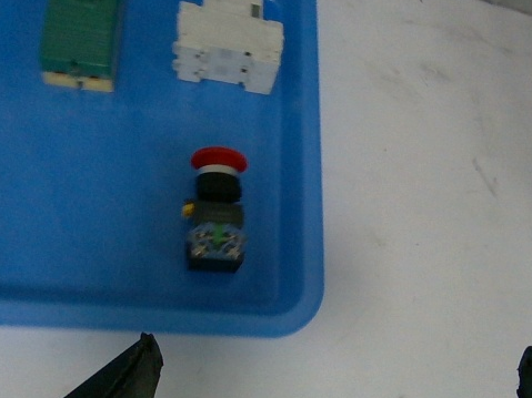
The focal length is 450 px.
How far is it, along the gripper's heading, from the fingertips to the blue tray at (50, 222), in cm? roughly 17.0 centimeters
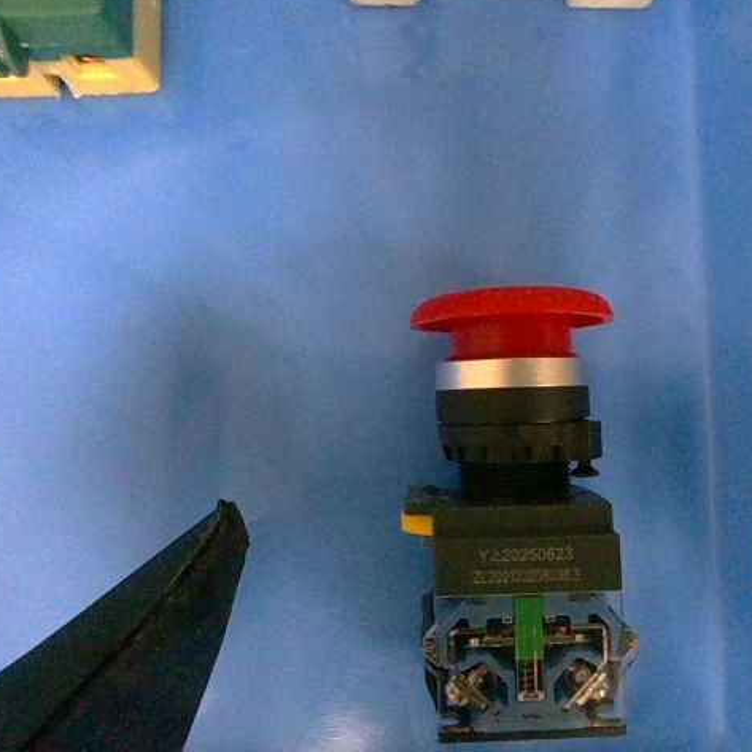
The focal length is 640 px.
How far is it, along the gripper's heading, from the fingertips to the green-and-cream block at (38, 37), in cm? roughly 6.3 centimeters
